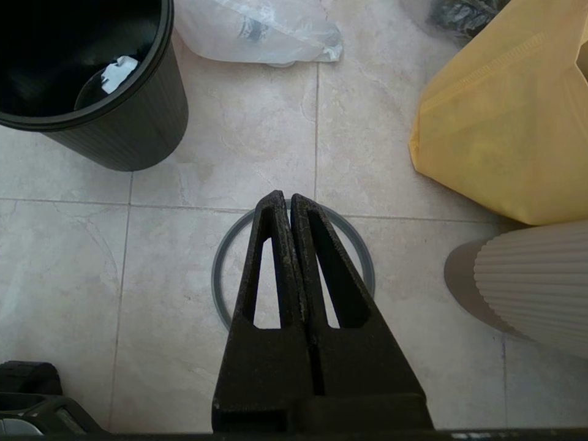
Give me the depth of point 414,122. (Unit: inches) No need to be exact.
26 inches
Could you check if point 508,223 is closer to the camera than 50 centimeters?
no
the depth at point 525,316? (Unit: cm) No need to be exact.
50 centimeters
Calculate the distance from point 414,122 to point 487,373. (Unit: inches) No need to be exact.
17 inches
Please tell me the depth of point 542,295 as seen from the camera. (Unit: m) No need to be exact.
0.46 meters
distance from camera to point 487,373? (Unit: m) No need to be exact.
0.64 meters
